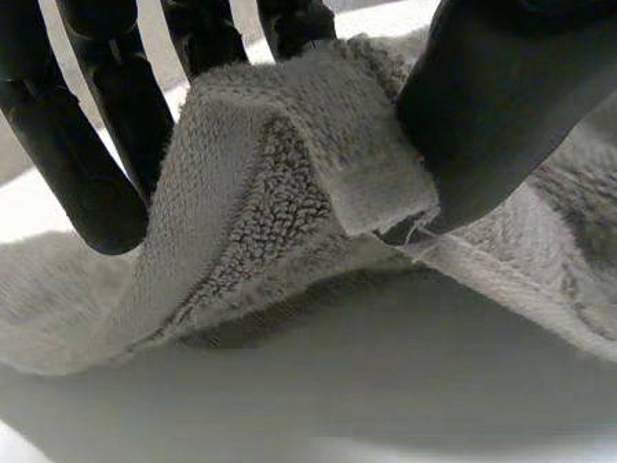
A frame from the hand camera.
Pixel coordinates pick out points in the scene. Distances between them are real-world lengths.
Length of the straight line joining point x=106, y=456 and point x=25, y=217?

It's about 33.4cm.

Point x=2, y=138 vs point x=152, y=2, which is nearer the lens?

I'd say point x=2, y=138.

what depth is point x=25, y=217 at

Around 47.6cm.

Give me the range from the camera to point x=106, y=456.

Approximately 21.4cm.

